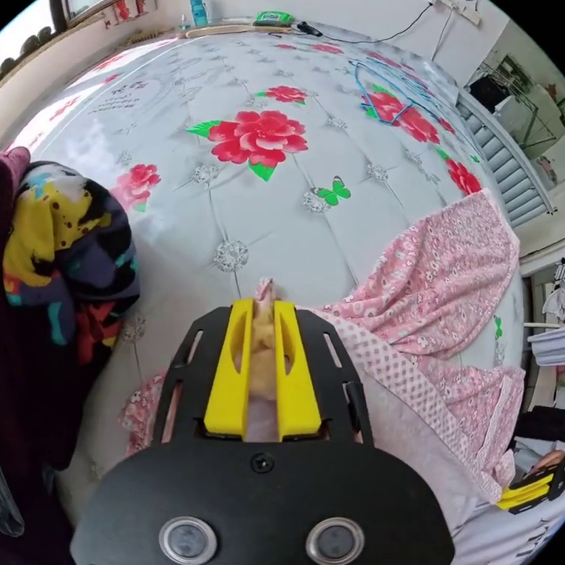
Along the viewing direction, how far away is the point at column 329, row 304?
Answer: 17.9 centimeters
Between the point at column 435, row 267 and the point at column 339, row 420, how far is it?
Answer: 22.4 centimeters
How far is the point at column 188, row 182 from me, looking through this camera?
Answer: 20.4 centimeters
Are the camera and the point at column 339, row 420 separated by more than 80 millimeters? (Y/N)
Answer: N
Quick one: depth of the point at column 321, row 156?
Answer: 23.7 centimeters
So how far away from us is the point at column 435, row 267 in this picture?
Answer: 20.5 centimeters
